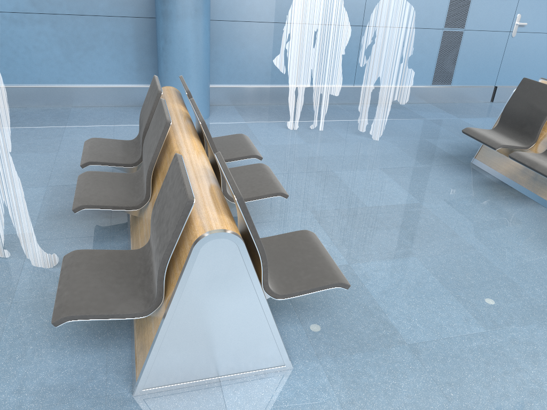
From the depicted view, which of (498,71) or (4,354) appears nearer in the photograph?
(4,354)

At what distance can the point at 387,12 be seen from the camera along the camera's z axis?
477 centimetres

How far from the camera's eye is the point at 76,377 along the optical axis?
83.5 inches

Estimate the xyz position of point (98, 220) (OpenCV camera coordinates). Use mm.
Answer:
(-1241, 108, 3361)

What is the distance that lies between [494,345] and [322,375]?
963 mm

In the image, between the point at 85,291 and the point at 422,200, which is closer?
the point at 85,291

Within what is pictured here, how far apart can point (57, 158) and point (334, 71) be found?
2980mm

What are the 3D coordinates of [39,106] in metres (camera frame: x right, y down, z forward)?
(-2.76, -1.16, 5.58)

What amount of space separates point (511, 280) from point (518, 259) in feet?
1.01

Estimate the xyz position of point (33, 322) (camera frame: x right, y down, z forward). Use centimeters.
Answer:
(-122, 60, 241)

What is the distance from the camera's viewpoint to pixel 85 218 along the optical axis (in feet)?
11.0

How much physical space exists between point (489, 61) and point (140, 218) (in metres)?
6.14

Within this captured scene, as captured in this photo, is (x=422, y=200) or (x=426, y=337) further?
(x=422, y=200)

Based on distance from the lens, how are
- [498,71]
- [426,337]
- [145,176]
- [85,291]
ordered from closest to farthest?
[85,291] → [426,337] → [145,176] → [498,71]

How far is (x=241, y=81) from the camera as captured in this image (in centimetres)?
614

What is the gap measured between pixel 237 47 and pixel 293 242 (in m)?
4.09

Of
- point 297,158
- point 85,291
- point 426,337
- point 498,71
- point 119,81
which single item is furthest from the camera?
point 498,71

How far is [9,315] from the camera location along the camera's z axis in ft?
8.01

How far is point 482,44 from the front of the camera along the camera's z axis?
687 cm

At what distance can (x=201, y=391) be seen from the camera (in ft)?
6.88

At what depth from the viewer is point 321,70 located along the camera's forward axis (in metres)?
5.20

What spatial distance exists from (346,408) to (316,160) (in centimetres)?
291

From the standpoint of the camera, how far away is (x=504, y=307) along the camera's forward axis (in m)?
2.78
